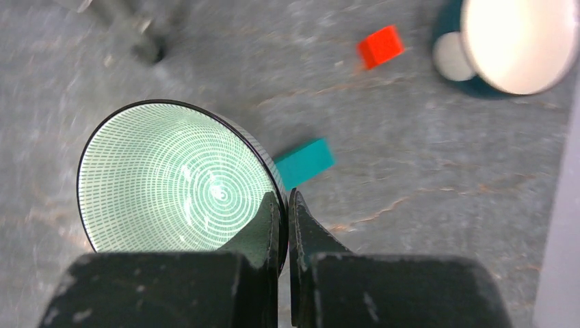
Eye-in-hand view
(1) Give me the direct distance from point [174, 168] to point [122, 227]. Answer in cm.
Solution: Approx. 4.3 cm.
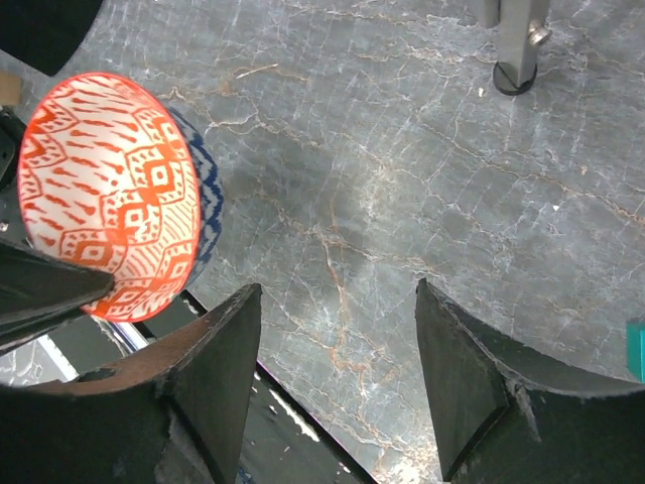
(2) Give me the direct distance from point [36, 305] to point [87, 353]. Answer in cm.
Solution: Approx. 16.6 cm.
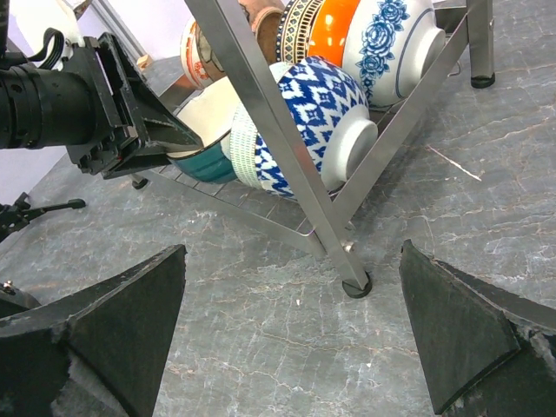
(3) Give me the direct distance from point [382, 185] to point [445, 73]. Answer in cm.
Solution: Approx. 11.5 cm.
